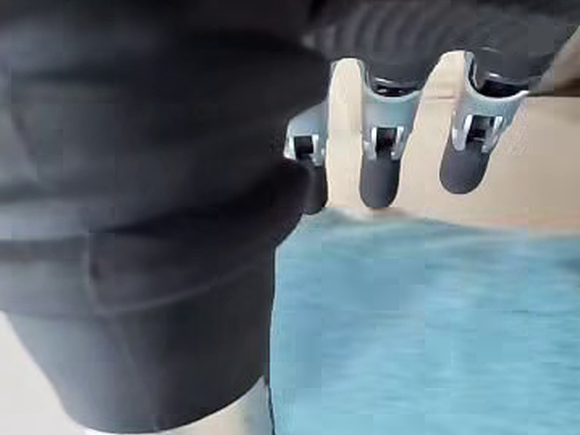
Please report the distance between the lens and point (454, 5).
Depth: 7.0 centimetres.
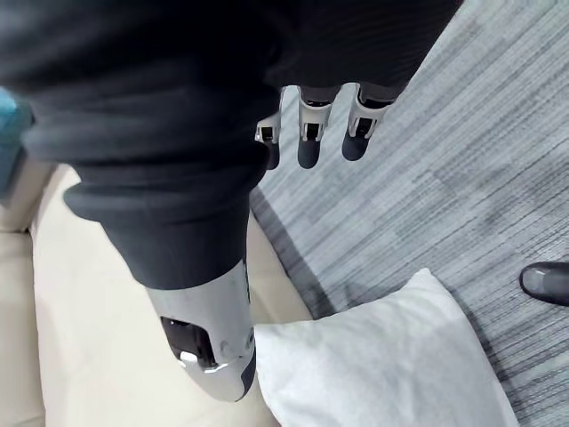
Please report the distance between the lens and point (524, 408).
Depth: 43.1 centimetres.
